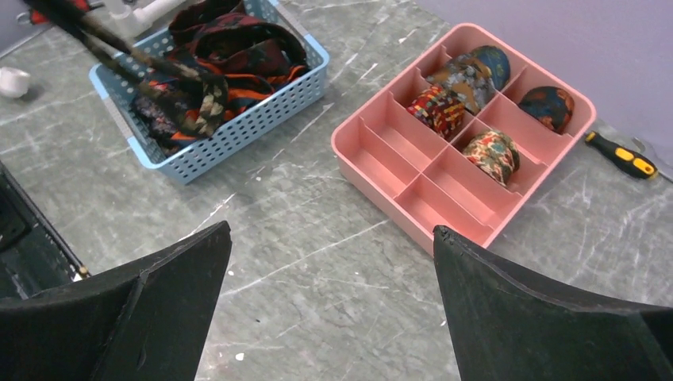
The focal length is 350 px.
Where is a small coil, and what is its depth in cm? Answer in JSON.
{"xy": [491, 152], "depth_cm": 45.1}
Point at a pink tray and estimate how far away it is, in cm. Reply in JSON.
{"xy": [407, 167], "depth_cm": 47.1}
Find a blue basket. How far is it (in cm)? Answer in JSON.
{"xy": [188, 164], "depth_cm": 47.8}
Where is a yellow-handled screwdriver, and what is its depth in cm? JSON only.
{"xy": [634, 164], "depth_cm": 50.5}
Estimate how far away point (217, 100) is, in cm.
46.6
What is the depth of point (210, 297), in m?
0.127
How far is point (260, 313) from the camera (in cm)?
45.3
